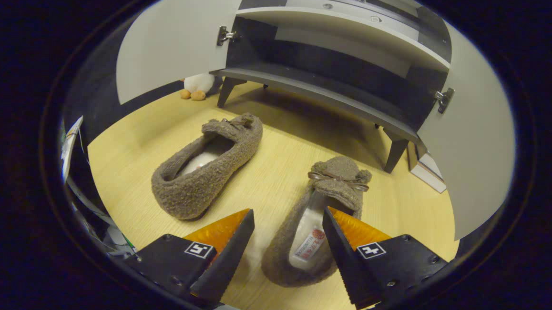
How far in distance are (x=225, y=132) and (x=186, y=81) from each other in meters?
0.365

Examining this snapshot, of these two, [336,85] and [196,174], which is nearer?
[196,174]

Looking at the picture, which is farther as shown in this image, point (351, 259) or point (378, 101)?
point (378, 101)

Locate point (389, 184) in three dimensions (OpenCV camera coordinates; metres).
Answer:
(0.251, 0.077, 0.265)

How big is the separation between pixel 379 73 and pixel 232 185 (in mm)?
520

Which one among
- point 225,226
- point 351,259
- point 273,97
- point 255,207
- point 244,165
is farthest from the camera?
point 273,97

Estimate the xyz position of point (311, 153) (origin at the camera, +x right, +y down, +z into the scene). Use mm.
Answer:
(71, -4, 301)

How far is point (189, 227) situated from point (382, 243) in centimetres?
20.8

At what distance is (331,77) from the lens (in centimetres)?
41.0

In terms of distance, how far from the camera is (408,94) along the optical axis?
271mm

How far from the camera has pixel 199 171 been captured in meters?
0.138

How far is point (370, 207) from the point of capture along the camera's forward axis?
0.716 ft

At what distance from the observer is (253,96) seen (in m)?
0.466

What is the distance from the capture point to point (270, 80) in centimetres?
25.6

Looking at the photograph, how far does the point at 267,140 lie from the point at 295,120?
0.400 ft

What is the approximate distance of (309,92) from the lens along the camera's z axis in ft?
0.785

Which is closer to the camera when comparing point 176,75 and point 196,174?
point 196,174

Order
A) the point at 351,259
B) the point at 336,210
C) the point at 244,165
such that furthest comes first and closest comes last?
1. the point at 244,165
2. the point at 336,210
3. the point at 351,259

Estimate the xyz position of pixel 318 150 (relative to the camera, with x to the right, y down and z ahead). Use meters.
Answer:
(0.088, -0.010, 0.310)

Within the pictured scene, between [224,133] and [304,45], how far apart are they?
453 mm

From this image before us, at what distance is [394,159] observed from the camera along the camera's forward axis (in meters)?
0.267

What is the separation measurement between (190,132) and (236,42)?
27.2 cm

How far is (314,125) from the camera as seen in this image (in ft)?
1.248
